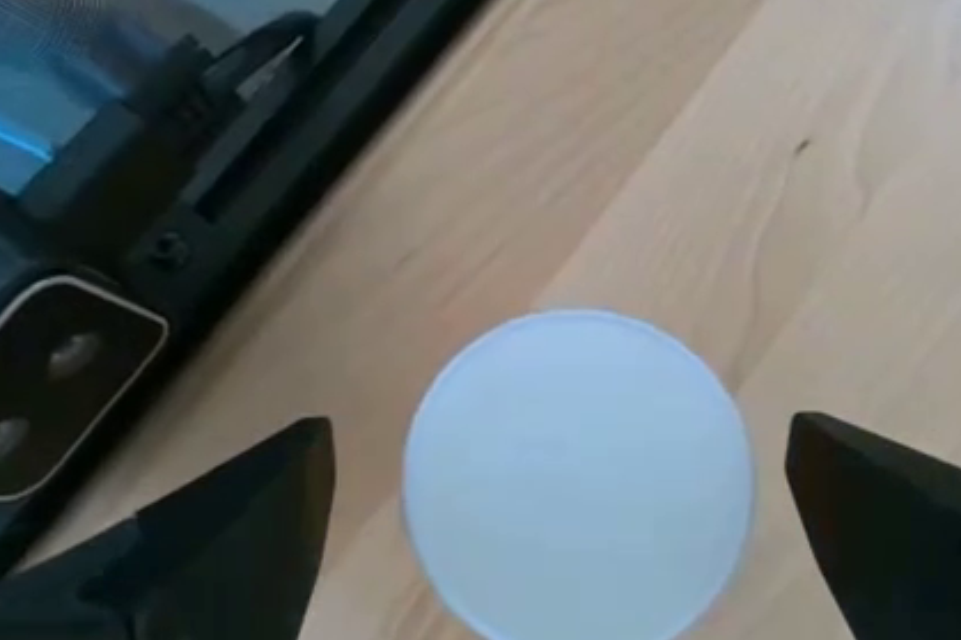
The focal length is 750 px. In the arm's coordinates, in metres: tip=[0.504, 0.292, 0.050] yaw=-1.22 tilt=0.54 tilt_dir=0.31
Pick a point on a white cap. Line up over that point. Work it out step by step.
White cap: at (581, 480)
Where the gripper would land: (575, 450)
Error right in the image ≈ -0.001 m
Error up in the image ≈ -0.004 m
Image right, in the arm's axes = (cos(yaw), sin(yaw)) = (cos(-1.22), sin(-1.22)) = (0.344, -0.939)
Image up, in the arm's axes = (-sin(yaw), cos(yaw)) = (0.939, 0.344)
Move = error right × image right + error up × image up = -0.001 × (0.344, -0.939) + (-0.004) × (0.939, 0.344) = (-0.004, 0.000) m
New position = tip + move = (0.504, 0.292) + (-0.004, 0.000) = (0.500, 0.292) m
Distance to move = √((-0.004)² + 0.000²) = 0.004 m
Already lined up (within 0.02 m)? 0.004 < 0.02, so yes
